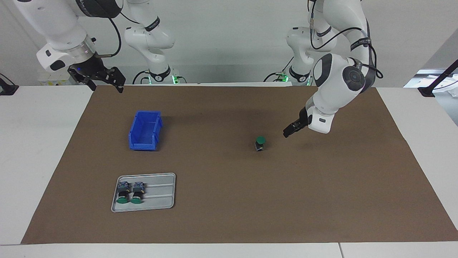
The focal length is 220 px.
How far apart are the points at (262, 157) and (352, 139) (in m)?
0.446
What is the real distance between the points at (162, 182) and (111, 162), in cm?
25.8
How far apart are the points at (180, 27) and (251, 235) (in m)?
1.451
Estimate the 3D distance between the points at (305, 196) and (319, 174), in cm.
12.3
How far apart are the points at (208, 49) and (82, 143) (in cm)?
114.5
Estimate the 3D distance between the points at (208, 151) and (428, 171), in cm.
97.7
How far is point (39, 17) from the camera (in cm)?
44.3
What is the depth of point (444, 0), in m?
1.524
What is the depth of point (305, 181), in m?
0.923
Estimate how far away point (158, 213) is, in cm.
84.1
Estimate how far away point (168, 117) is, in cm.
110.6
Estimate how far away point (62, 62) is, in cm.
53.7
